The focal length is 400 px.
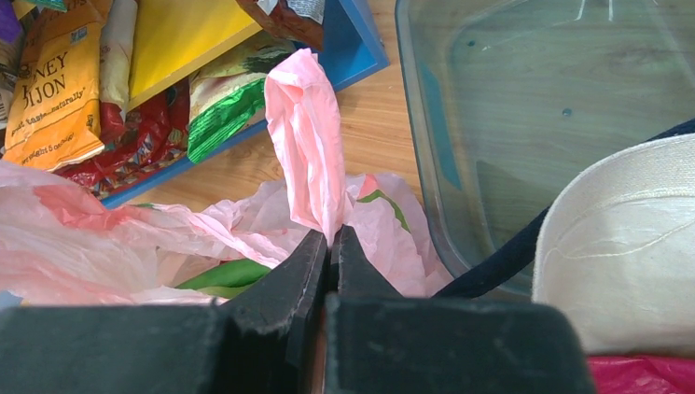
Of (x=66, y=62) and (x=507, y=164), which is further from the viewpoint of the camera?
(x=66, y=62)

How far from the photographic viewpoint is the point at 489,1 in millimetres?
440

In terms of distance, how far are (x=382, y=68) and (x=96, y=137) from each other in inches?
12.49

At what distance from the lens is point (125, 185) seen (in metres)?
0.58

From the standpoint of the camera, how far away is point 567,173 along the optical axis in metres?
0.35

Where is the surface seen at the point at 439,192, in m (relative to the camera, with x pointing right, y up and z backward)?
(0.071, 0.003, -0.307)

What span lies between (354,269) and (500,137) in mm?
332

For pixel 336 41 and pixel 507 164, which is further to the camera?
pixel 336 41

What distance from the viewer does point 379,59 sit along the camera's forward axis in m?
0.47

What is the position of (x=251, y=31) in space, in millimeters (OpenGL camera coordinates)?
(-96, 166, -394)

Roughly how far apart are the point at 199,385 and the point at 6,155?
0.56m

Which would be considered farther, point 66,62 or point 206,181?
point 206,181

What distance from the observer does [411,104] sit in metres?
0.35

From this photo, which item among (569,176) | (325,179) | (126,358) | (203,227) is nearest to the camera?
(126,358)

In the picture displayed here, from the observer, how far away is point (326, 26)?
0.53 metres

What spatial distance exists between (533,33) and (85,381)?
0.47m

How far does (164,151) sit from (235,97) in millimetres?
174

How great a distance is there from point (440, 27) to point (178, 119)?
36.7cm

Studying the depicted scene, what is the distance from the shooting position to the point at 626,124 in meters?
0.34

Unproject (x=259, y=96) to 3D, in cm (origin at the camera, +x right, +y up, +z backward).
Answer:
(-9.8, 11.2, -44.2)

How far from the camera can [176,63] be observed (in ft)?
1.39

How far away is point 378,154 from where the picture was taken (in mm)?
441

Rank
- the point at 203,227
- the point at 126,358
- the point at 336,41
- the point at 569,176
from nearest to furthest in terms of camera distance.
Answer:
the point at 126,358
the point at 203,227
the point at 569,176
the point at 336,41
